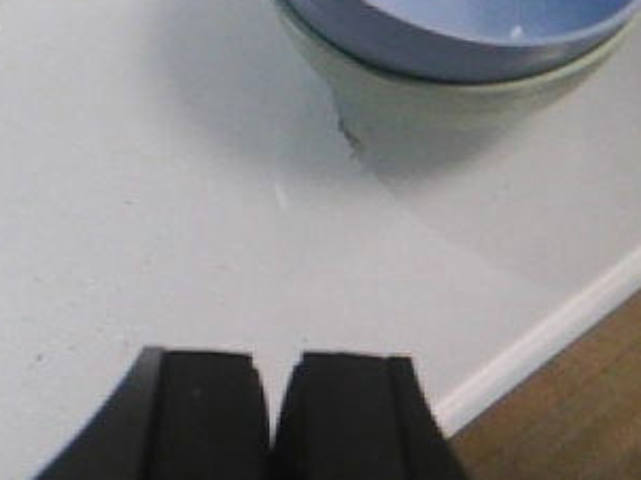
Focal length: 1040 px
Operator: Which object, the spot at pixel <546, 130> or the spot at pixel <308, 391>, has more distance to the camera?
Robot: spot at pixel <546, 130>
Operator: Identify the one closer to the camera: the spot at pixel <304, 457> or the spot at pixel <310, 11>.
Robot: spot at pixel <304, 457>
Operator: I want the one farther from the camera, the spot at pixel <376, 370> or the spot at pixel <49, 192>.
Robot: spot at pixel <49, 192>
